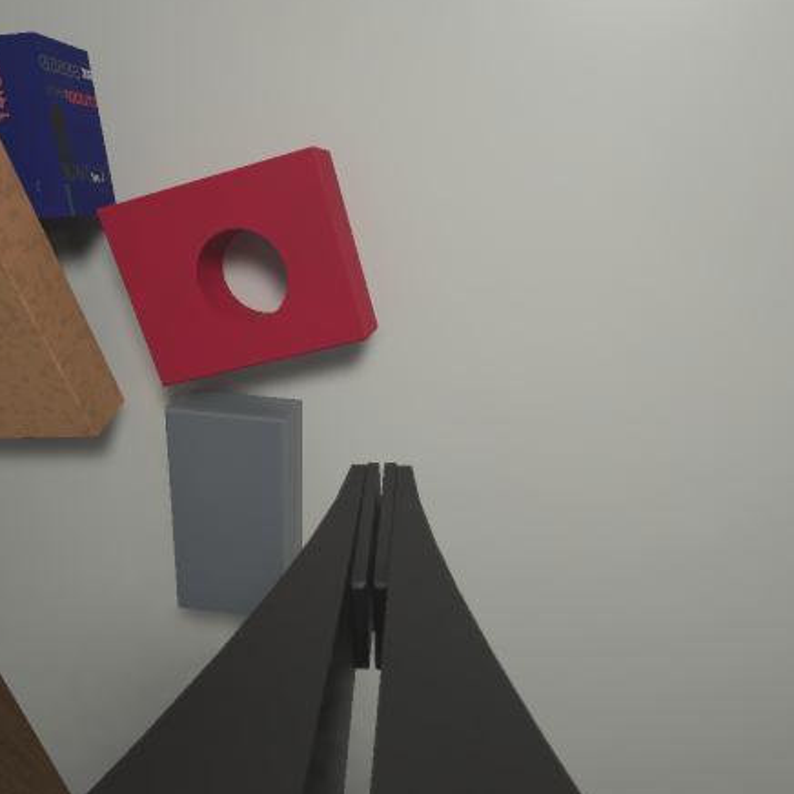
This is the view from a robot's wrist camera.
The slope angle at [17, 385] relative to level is 20°.
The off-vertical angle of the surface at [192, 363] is 90°.
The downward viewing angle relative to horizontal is 70°.
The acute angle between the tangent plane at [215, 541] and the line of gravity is 90°.
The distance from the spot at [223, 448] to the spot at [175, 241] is 2.5 in.
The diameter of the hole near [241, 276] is 1.1 in.
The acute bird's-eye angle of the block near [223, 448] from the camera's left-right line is 87°.
